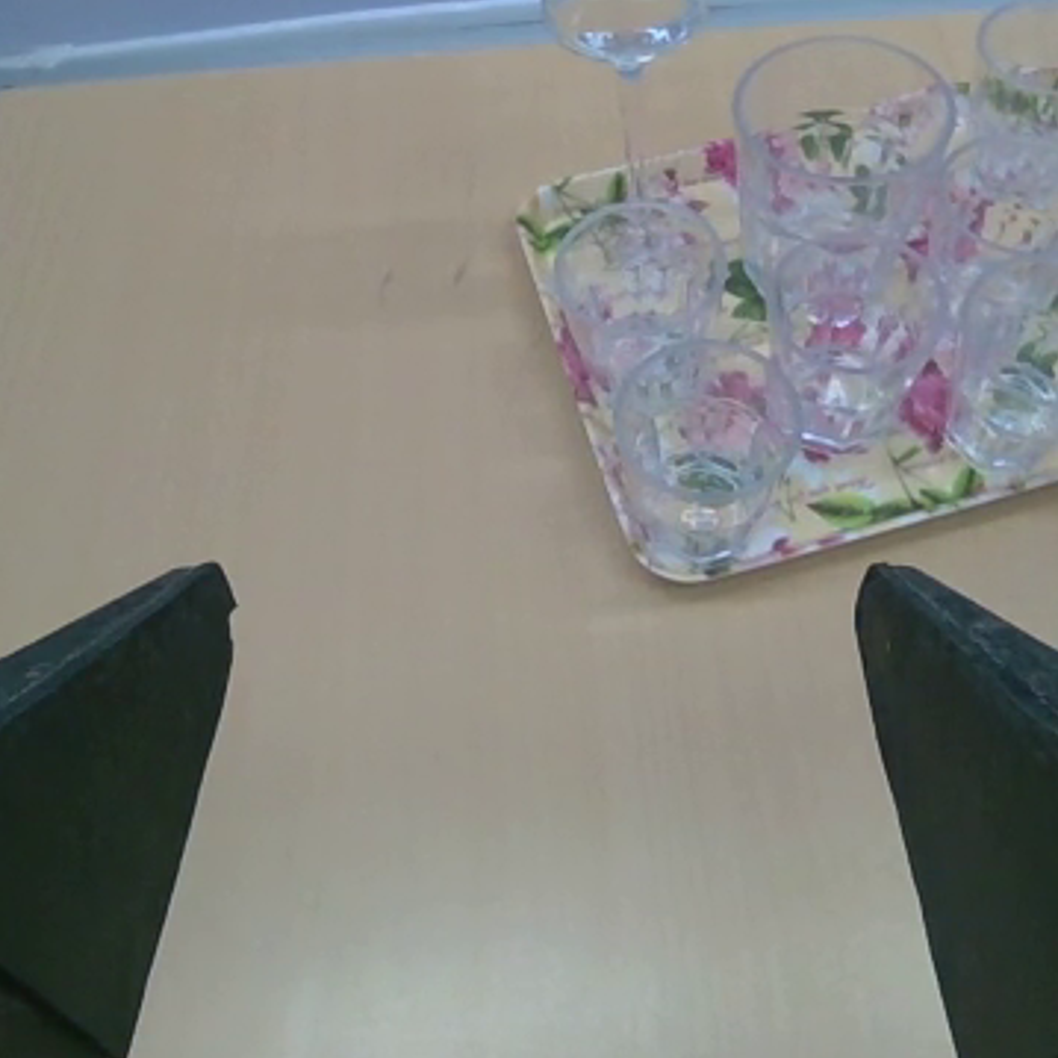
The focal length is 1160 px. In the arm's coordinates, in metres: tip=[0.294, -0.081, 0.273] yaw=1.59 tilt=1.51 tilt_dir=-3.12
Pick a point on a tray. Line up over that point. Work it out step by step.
Tray: at (838, 511)
Spot straight below the gripper: (610, 994)
Gap right in the image ≈ 0.092 m
Gap up in the image ≈ 0.169 m
Image right, in the arm's axes = (cos(yaw), sin(yaw)) = (cos(1.59), sin(1.59)) = (-0.019, 1.000)
Image up, in the arm's axes = (-sin(yaw), cos(yaw)) = (-1.000, -0.019)
Move = gap right · image right + gap up · image up = 0.092 · (-0.019, 1.000) + 0.169 · (-1.000, -0.019) = (-0.171, 0.089) m
Goal = tip + move = (0.294, -0.081) + (-0.171, 0.089) = (0.123, 0.008) m
Distance to move = √((-0.171)² + 0.089²) = 0.193 m
Lined up to begin with (within 0.02 m)? 0.193 ≥ 0.02, so no
